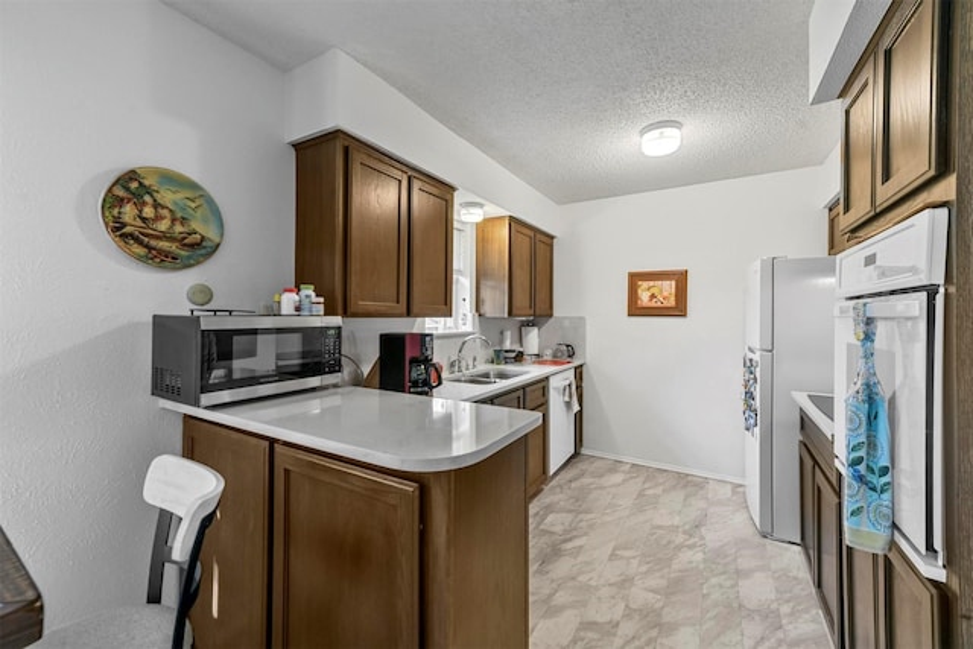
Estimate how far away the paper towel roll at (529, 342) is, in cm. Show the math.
Opposite edges: (529, 324), (530, 356)
Actual size ≈ 31.9 cm
Size in the image = √((530 - 529)² + (356 - 324)²) = 32 px
Focal length ≈ 420 px
Distance = focal length · actual size / size in the image = 420 · 31.9 / 32 = 418.7 cm
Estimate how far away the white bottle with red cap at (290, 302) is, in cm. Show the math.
Opposite edges: (289, 286), (289, 315)
Actual size ≈ 12.1 cm
Size in the image = 315 - 286 = 29 px
Distance = focal length · actual size / size in the image = 420 · 12.1 / 29 = 175.2 cm
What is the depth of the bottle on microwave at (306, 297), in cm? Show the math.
Opposite edges: (306, 283), (306, 315)
Actual size ≈ 13.8 cm
Size in the image = 315 - 283 = 32 px
Distance = focal length · actual size / size in the image = 420 · 13.8 / 32 = 181.1 cm
